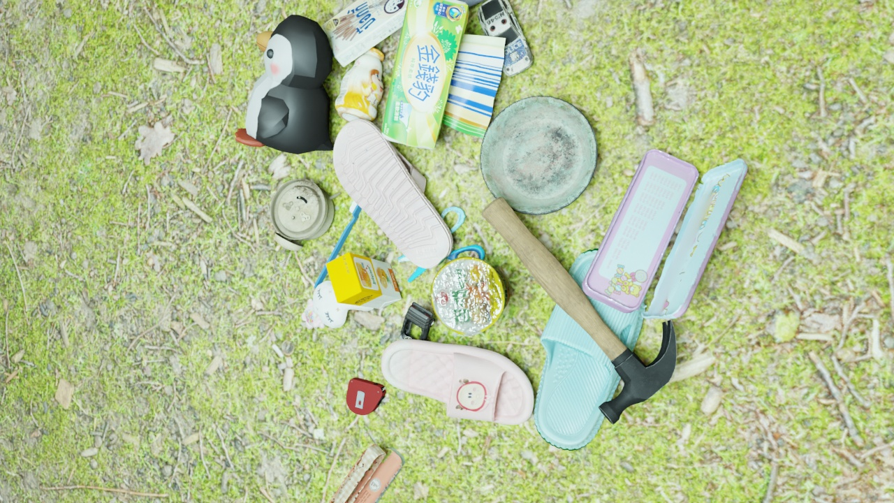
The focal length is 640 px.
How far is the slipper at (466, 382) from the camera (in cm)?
88.5
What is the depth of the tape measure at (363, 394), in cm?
97.2
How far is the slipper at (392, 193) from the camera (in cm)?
92.8
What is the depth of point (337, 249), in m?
0.98
